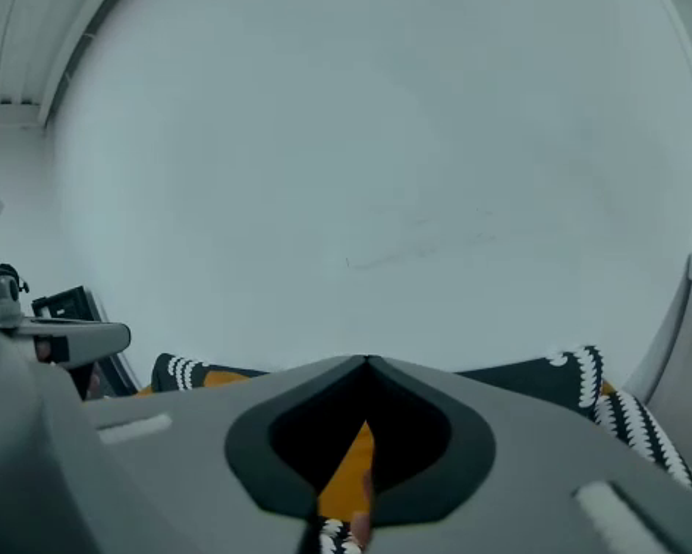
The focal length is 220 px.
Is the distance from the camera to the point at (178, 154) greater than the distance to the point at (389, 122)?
yes
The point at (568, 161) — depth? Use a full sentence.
From the viewpoint of this photo, the point at (568, 161) is 10.3 inches away.
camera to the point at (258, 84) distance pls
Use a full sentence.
Along the camera's viewing axis, the point at (258, 84) is 14.9 inches out.
